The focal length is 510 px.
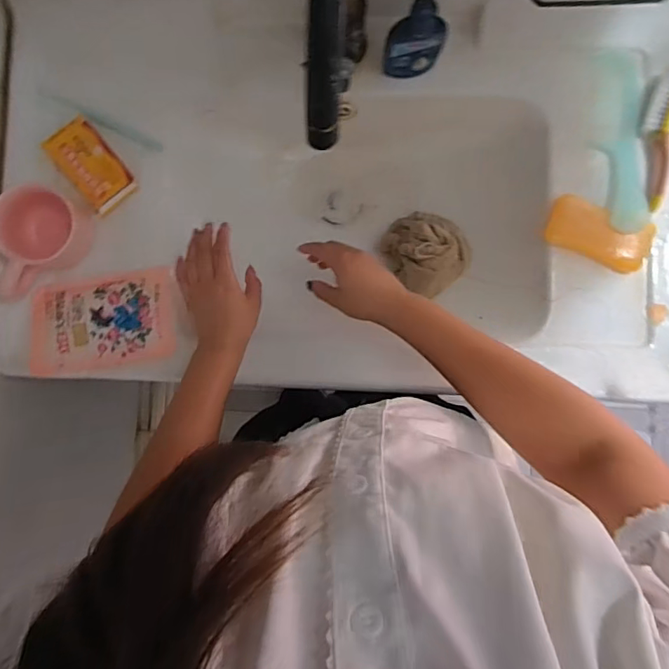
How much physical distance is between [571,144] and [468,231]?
0.489ft

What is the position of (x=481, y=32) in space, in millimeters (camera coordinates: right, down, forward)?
(171, -353, 582)

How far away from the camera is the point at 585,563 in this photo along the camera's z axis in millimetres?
224

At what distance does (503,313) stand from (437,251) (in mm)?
107

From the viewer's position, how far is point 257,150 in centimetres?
65.7

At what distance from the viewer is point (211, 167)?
2.078 feet

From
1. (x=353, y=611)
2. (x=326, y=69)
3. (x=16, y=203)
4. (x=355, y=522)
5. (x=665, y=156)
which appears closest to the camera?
(x=353, y=611)

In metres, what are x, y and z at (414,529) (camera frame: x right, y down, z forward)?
(0.036, 0.089, 0.250)

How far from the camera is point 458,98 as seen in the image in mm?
628

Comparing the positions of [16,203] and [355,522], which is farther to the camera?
[16,203]

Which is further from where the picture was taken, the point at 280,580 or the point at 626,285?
the point at 626,285

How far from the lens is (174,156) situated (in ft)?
1.976

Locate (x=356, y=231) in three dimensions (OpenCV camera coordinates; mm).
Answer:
(30, -146, 707)

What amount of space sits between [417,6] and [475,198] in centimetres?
25.4

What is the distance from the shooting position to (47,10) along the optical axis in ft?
1.780

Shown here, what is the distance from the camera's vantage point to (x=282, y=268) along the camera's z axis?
70.0cm

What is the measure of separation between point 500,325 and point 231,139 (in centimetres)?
40.8

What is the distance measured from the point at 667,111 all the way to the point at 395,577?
595mm

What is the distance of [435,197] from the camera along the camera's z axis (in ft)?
2.227

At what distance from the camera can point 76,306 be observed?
22.57 inches

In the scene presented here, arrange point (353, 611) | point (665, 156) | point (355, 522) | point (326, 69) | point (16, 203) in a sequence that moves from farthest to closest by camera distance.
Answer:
point (665, 156)
point (16, 203)
point (326, 69)
point (355, 522)
point (353, 611)

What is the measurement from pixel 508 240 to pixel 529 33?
232 mm

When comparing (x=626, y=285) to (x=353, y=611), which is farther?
(x=626, y=285)
